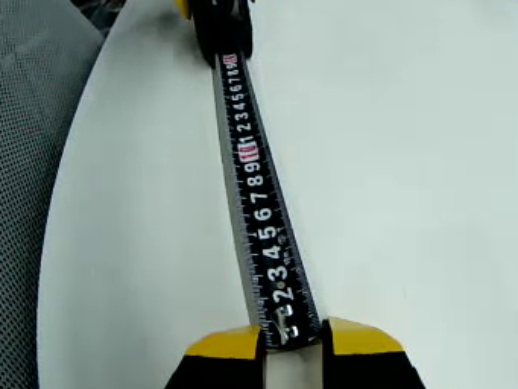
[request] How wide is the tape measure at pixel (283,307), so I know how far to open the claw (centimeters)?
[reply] Close to 2.5 centimeters.
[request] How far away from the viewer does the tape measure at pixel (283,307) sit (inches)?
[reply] It's 4.8 inches away.
